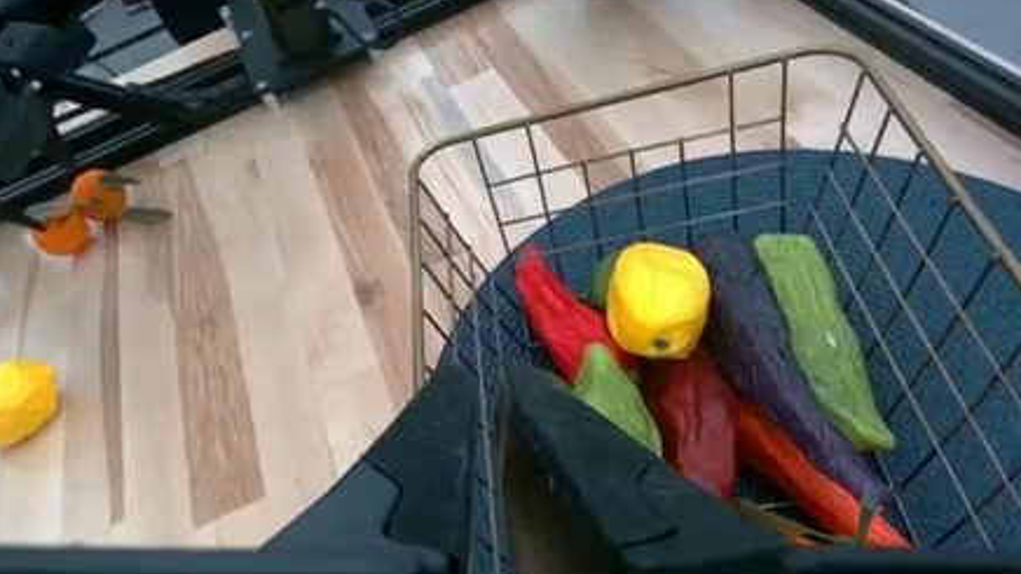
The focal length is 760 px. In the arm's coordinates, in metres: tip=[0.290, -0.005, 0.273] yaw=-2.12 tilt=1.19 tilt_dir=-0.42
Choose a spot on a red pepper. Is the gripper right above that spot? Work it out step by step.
Red pepper: at (556, 312)
Spot straight below the gripper: below the image
Error right in the image ≈ -0.003 m
Error up in the image ≈ 0.223 m
Image right, in the arm's axes = (cos(yaw), sin(yaw)) = (cos(-2.12), sin(-2.12)) = (-0.522, -0.853)
Image up, in the arm's axes = (-sin(yaw), cos(yaw)) = (0.853, -0.522)
Move = error right × image right + error up × image up = -0.003 × (-0.522, -0.853) + 0.223 × (0.853, -0.522) = (0.192, -0.114) m
New position = tip + move = (0.290, -0.005) + (0.192, -0.114) = (0.482, -0.119) m
Length of the move = √(0.192² + (-0.114)²) = 0.223 m
Lined up (within 0.02 m)? 0.223 ≥ 0.02, so no
